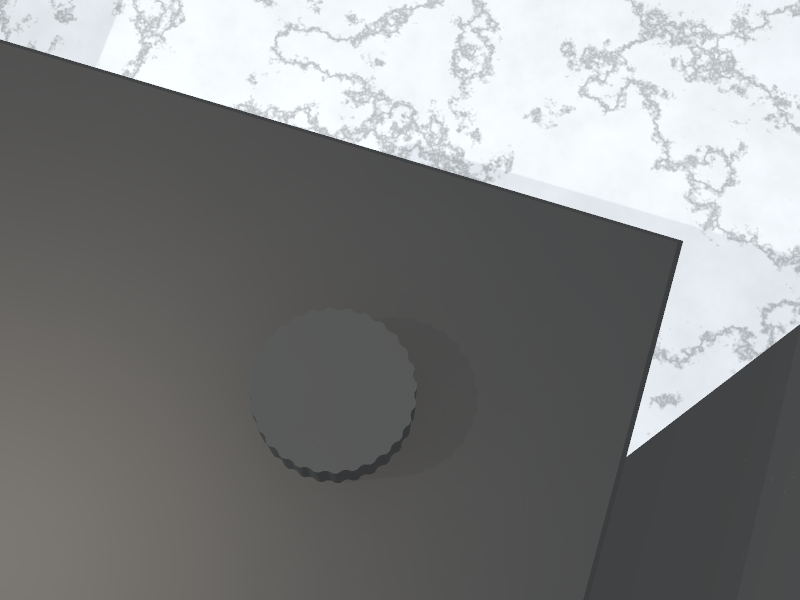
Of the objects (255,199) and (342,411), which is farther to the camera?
(255,199)

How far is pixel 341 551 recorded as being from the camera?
0.427m

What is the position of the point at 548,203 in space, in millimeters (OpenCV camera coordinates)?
(53, -34, 460)

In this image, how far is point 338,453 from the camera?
41.1 centimetres

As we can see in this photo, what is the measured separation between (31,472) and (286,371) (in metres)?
0.095

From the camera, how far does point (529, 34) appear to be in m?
1.325

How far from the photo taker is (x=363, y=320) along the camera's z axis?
422 millimetres

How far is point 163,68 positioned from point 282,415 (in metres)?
0.958

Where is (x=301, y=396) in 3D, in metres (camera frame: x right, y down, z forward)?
(-0.032, 0.031, 0.415)

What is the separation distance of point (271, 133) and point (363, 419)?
4.57 inches

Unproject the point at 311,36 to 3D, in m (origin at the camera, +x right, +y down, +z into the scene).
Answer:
(-0.091, -0.270, 1.321)

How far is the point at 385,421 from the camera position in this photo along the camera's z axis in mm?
414

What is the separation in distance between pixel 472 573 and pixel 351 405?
0.070 m

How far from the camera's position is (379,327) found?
42.2 cm

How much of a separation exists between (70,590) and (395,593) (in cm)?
10.6

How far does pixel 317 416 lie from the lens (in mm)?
414

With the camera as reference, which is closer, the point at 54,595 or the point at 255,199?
the point at 54,595

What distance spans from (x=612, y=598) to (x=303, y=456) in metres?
0.436

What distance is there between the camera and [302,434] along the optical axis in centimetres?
41.2

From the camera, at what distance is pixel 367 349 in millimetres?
420
